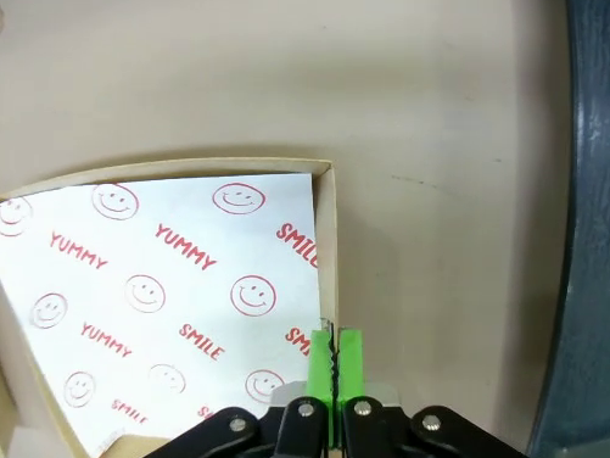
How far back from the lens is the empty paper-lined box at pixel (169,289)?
0.169 metres
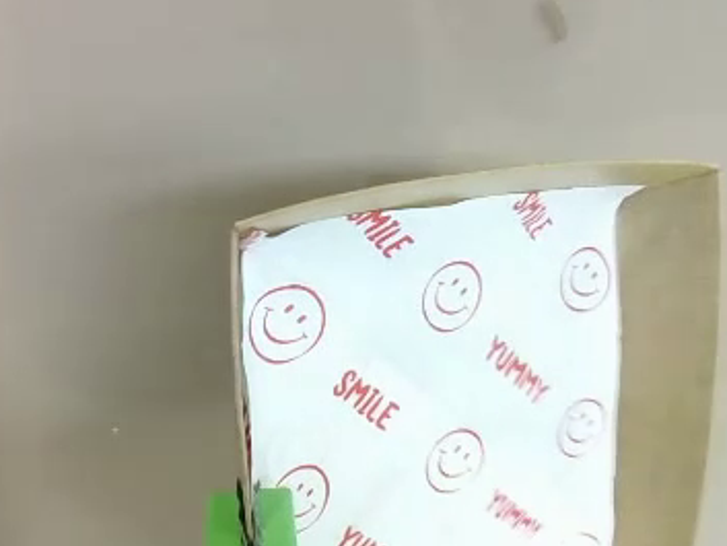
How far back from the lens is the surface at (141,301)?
0.245 metres
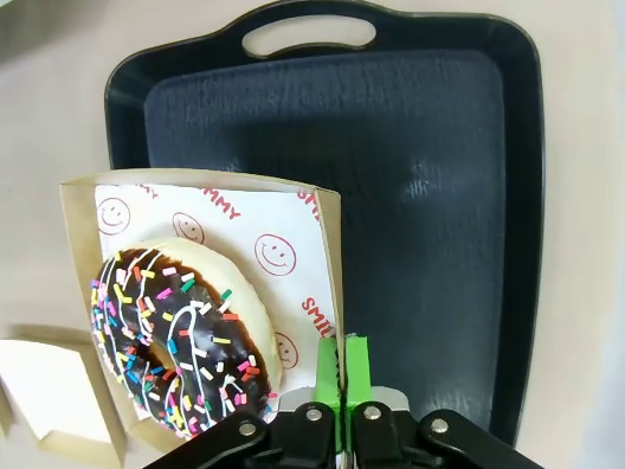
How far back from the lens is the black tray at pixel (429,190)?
0.276 metres
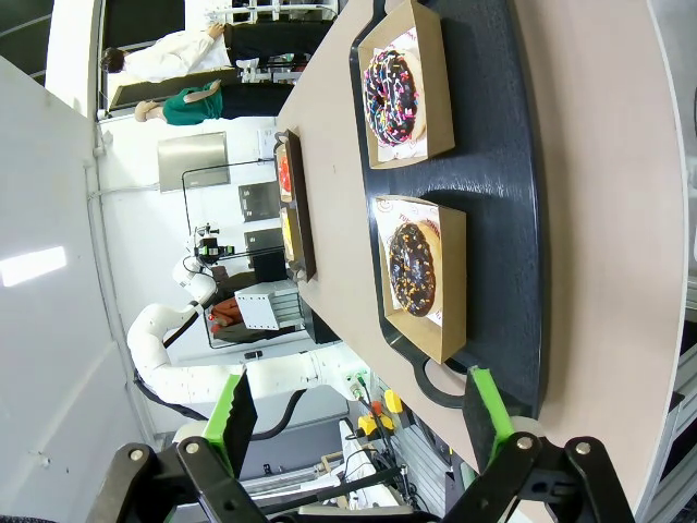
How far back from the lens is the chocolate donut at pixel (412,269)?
0.378 metres
